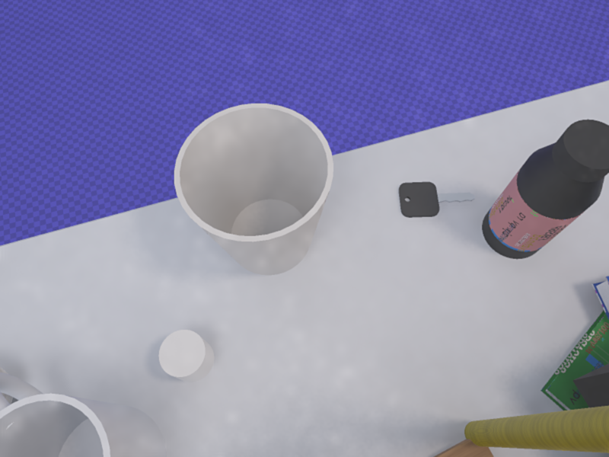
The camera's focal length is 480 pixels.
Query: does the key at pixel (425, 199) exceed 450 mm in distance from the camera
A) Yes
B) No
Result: B
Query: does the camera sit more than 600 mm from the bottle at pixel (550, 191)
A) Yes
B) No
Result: B
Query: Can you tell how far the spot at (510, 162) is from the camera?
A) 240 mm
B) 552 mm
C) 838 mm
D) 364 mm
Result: D
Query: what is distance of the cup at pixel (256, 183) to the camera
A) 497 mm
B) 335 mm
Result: B
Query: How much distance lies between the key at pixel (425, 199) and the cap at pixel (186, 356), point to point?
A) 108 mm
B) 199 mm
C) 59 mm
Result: B
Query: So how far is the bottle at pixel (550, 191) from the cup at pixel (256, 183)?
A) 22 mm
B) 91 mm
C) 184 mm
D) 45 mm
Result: C
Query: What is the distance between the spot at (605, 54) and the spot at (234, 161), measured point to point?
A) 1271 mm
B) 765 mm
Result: A
